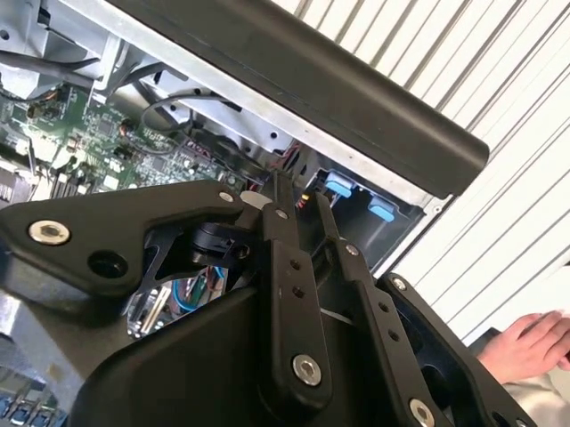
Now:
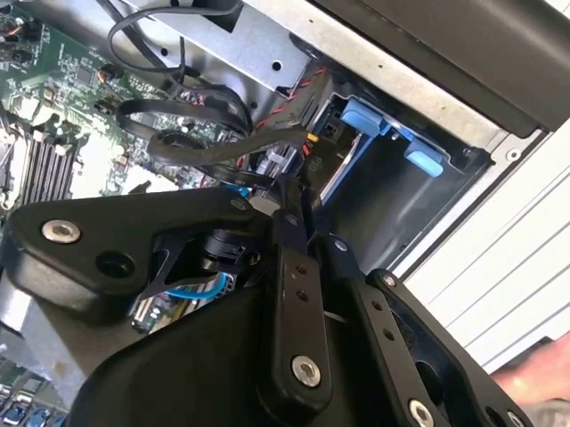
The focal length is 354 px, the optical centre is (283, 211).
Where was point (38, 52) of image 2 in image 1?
[65, 109]
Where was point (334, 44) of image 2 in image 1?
[321, 144]
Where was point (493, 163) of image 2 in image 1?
[425, 214]
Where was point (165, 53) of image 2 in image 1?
[173, 109]
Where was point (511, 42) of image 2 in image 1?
[430, 144]
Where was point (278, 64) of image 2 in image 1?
[275, 134]
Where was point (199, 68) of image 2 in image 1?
[202, 121]
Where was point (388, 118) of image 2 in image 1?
[357, 183]
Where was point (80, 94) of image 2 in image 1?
[100, 142]
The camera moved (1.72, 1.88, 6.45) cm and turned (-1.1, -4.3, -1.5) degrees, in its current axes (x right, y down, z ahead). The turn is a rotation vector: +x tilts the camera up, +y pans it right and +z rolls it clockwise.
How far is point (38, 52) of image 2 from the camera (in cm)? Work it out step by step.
Match in image 1: (65, 109)
Lens distortion: small
Without the rotation = (65, 109) rotated by (1.1, 4.3, 1.5) degrees = (102, 101)
Parallax in x = 102 - 38 = 64 px
Pixels from centre = 102 - 283 = -181 px
Depth = (focal length * move right - pixels from centre * move ahead) / parallax = (354 * 1.72 - (-181) * 6.45) / 64 = (608.88 - (-1167.45)) / 64 = 1776.33 / 64 = 27.8 cm
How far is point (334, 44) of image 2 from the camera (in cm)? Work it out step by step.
Match in image 1: (321, 144)
Lens distortion: small
Without the rotation = (321, 144) rotated by (1.1, 4.3, 1.5) degrees = (350, 138)
Parallax in y = 138 - 44 = 94 px
Pixels from centre = 138 - 211 = -73 px
Depth = (focal length * move down - pixels from centre * move ahead) / parallax = (354 * 1.88 - (-73) * 6.45) / 94 = (665.52 - (-470.85)) / 94 = 1136.37 / 94 = 12.1 cm
